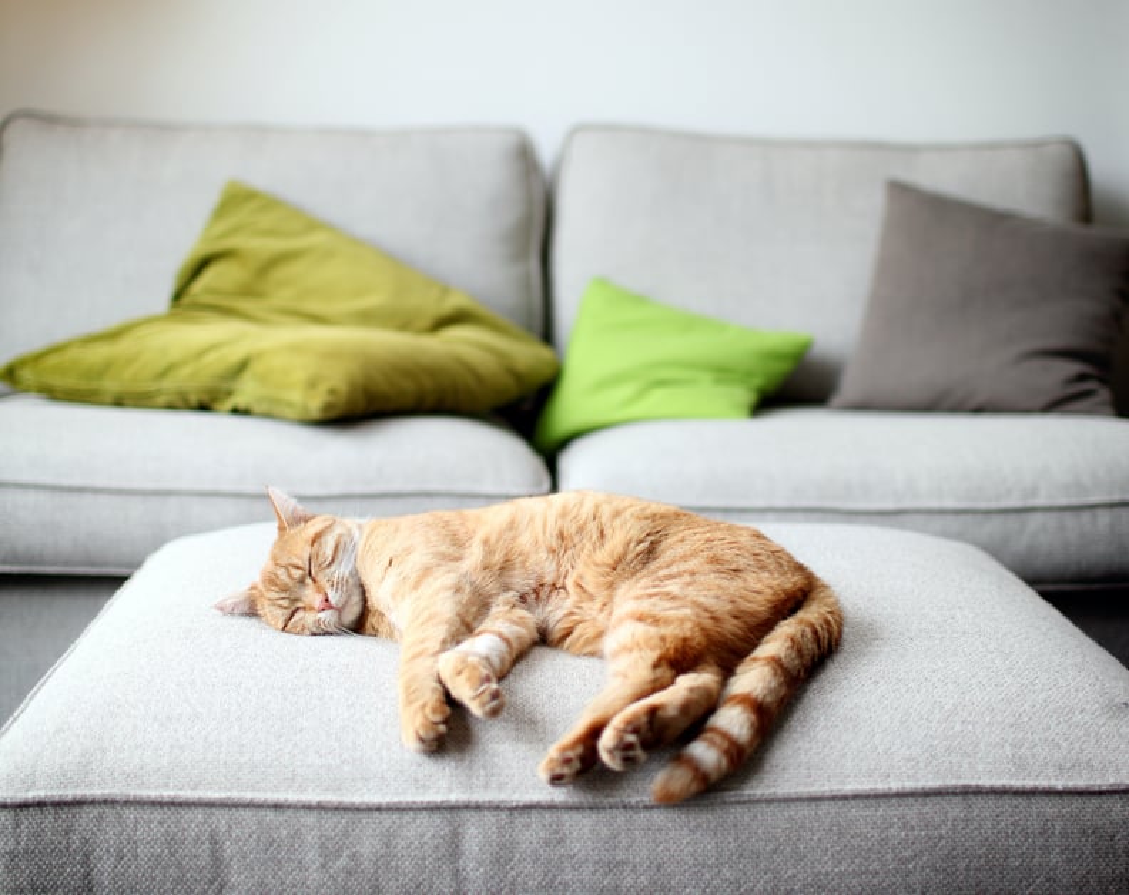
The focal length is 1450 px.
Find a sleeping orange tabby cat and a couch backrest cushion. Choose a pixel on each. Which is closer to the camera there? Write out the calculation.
Sleeping orange tabby cat: pixel (576, 600), depth ≈ 130.0 cm
Couch backrest cushion: pixel (769, 221), depth ≈ 221.1 cm
Compare the depths: 130.0 < 221.1
Closer to the camera: sleeping orange tabby cat
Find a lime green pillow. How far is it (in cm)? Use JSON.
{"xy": [659, 365], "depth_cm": 202.1}
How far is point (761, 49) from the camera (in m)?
2.45
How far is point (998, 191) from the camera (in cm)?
223.9
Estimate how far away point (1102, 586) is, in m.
1.74
